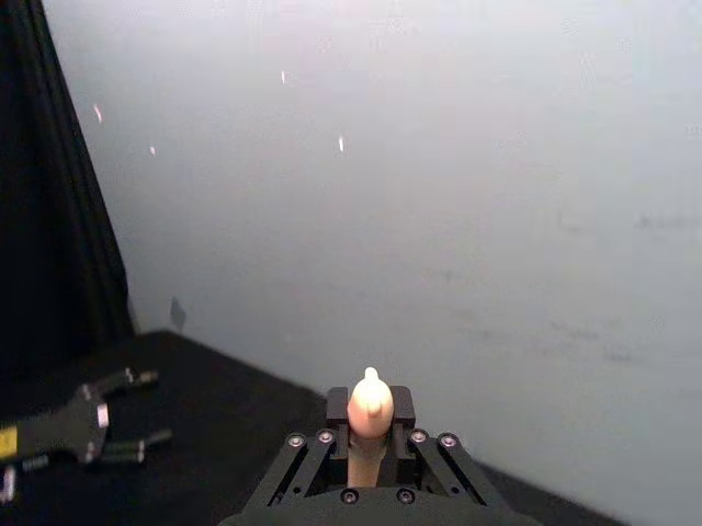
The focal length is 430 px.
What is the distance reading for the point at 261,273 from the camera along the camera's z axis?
65.3 cm

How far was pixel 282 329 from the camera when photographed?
66.1cm

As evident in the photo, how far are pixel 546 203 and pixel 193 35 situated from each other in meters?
0.520

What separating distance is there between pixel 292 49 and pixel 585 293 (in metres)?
0.401

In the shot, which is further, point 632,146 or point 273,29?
point 273,29

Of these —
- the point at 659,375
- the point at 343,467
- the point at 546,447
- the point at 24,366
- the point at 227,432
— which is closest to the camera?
the point at 343,467

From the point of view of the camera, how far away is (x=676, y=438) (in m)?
0.357

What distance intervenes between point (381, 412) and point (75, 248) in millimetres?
963

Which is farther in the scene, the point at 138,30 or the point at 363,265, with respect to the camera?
the point at 138,30

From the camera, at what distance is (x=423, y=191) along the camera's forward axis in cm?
44.0

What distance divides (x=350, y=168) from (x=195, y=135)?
0.301 meters

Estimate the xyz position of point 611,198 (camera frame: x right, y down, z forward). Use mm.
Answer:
(206, -51, 337)

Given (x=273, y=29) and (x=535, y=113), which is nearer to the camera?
(x=535, y=113)

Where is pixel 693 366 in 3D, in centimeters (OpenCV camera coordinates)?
(27.0, 8.1, 33.5)

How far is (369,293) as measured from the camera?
528 mm

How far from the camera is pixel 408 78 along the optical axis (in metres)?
0.414

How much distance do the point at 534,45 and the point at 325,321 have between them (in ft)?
1.314

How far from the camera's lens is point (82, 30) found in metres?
0.781

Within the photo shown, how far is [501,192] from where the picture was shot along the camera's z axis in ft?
1.279

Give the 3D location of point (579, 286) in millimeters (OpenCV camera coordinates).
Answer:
(199, 20, 371)

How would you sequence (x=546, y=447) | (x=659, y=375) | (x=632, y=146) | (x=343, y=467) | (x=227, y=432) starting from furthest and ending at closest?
(x=227, y=432) > (x=546, y=447) > (x=659, y=375) > (x=632, y=146) > (x=343, y=467)

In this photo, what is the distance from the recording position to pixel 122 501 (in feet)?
1.558

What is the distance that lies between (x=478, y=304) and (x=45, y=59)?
950 mm
